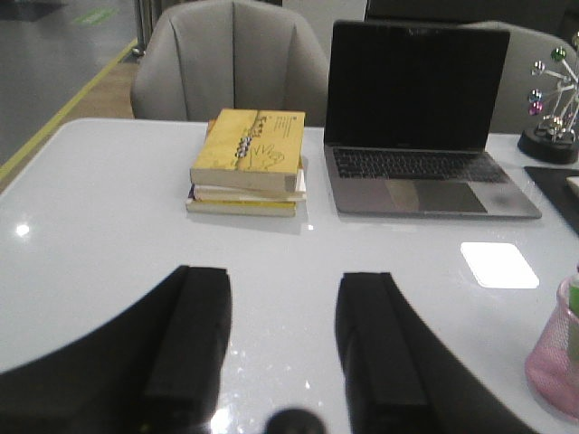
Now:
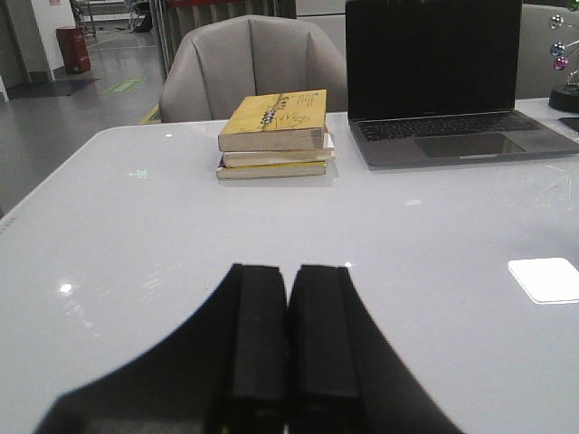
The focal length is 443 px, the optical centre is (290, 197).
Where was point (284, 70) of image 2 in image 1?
[265, 63]
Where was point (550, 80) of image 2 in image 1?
[524, 110]
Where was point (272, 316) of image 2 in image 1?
on the gripper
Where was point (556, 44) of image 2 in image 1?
[534, 91]
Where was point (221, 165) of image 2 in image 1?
[190, 195]
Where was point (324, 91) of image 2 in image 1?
[302, 115]
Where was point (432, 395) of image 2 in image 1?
out of view
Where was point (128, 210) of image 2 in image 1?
[91, 243]
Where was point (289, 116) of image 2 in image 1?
[265, 149]
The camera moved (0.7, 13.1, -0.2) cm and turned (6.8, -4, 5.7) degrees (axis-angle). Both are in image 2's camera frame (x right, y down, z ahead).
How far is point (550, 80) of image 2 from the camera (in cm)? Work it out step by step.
In image 1: (524, 110)
Lens distortion: small
Corrected for the turn = (524, 110) rotated by (-6.8, 4, -5.7) degrees = (552, 137)
Parallax in y = 137 - 80 = 57 px
Pixels from centre = 137 - 197 = -60 px
Depth = (focal length * move down - pixels from centre * move ahead) / parallax = (443 * 13.1 - (-60) * (-0.2)) / 57 = (5803.3 - 12) / 57 = 5791.3 / 57 = 101.6 cm
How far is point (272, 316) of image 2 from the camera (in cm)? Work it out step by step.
In image 1: it moves with the camera, so can't triangulate
Depth: about 9.4 cm
